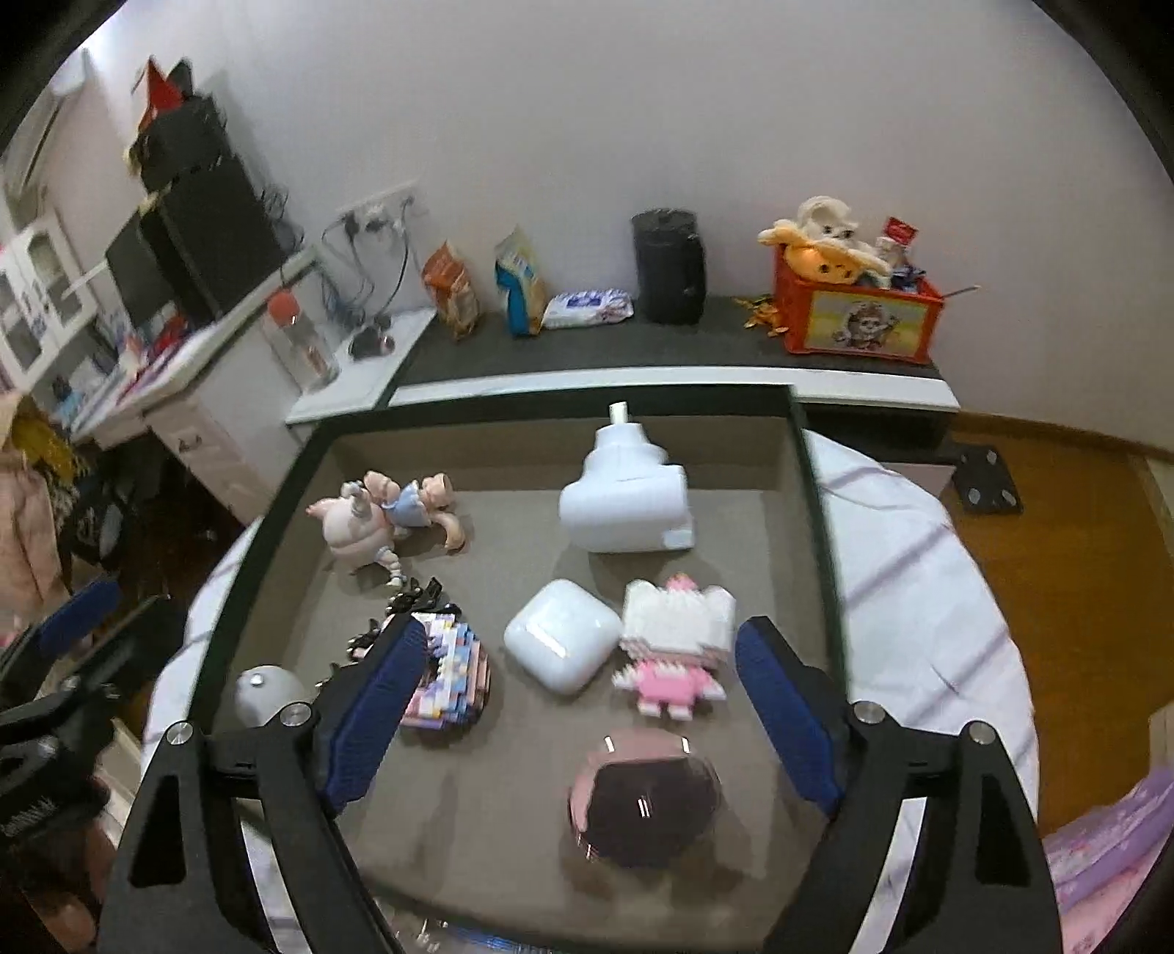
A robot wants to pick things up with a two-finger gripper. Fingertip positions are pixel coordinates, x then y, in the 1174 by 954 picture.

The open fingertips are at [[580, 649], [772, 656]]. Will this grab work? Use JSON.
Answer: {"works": true}

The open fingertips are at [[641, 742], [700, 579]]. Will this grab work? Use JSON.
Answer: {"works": false, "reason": "blocked"}

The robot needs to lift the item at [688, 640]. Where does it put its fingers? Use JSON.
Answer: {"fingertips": [[599, 647], [753, 658]]}

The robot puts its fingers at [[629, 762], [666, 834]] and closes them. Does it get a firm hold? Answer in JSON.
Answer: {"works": false, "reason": "too_narrow"}

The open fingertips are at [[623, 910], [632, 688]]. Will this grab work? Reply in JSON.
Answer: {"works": true}

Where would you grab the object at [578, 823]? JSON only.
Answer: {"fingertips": [[606, 724], [690, 870]]}

